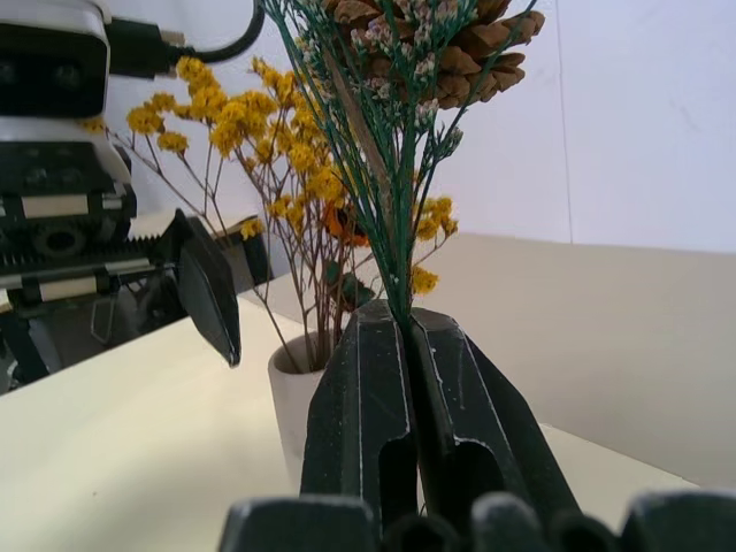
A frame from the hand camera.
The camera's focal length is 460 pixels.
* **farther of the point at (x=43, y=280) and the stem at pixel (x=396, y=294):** the point at (x=43, y=280)
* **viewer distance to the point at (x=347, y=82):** 0.10 m
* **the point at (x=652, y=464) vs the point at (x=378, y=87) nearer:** the point at (x=378, y=87)
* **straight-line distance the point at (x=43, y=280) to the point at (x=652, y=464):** 0.37 m
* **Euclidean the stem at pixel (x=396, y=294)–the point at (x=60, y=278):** 0.15 m
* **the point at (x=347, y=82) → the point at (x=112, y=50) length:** 0.13 m
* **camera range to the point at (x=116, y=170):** 0.17 m
